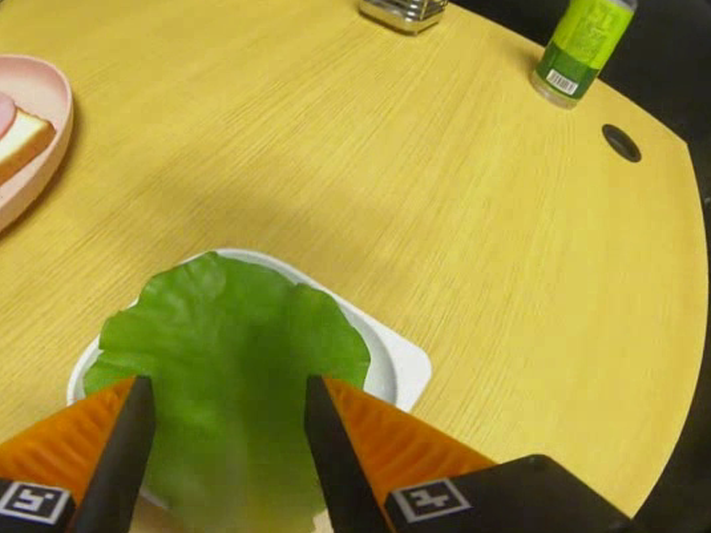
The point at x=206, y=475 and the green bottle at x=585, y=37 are 48.0cm apart.
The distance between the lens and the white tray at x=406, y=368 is 21.8cm.
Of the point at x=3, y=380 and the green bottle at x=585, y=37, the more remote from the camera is the green bottle at x=585, y=37.
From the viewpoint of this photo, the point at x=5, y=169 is 19.1cm away.
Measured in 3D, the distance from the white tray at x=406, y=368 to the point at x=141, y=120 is 25.5cm.
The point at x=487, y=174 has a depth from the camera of 31.4cm.
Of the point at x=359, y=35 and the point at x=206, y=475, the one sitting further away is the point at x=359, y=35.
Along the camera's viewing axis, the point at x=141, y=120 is 26.4cm out.
